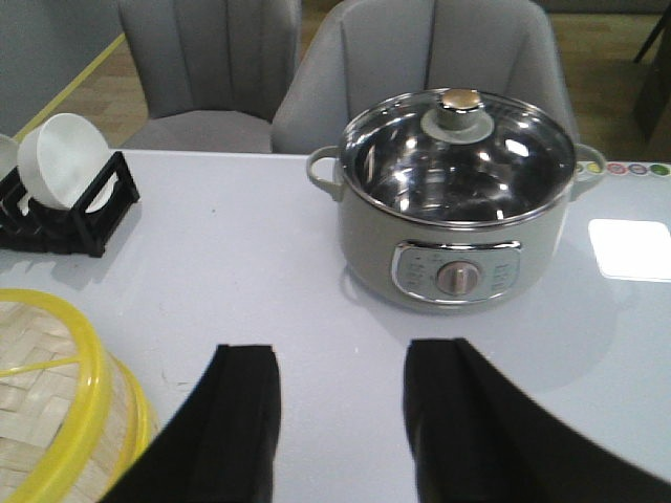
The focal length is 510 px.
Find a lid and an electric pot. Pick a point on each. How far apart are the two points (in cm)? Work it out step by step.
Lid: pixel (453, 131), depth: about 51.0 cm
Electric pot: pixel (432, 246), depth: about 47.2 cm
Difference across the image: about 11.6 cm
Depth difference = 51.0 - 47.2 = 3.8 cm
Straight-line distance = sqrt(difference across the image^2 + depth difference^2) = sqrt(11.6^2 + 3.8^2) = 12.2 cm
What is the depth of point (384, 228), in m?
0.49
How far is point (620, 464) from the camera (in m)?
0.07
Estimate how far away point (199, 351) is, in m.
0.54
